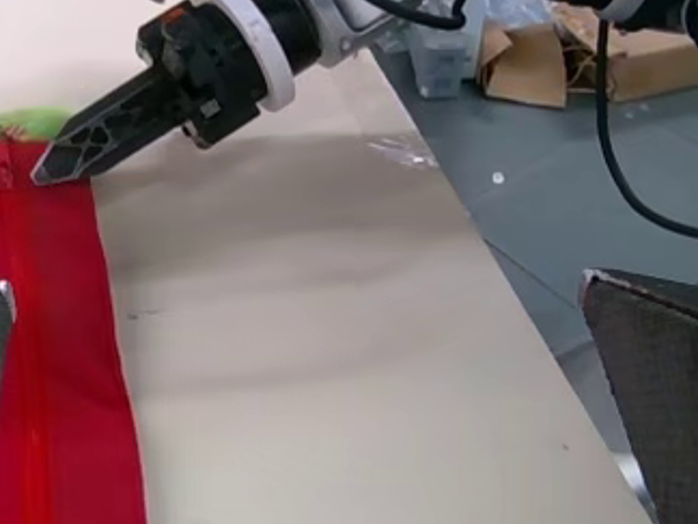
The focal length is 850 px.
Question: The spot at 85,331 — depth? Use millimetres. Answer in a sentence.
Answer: The spot at 85,331 is at a depth of 312 millimeters.

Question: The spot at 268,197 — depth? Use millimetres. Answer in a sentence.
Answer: The spot at 268,197 is at a depth of 392 millimeters.

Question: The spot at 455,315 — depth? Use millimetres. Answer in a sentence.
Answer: The spot at 455,315 is at a depth of 351 millimeters.

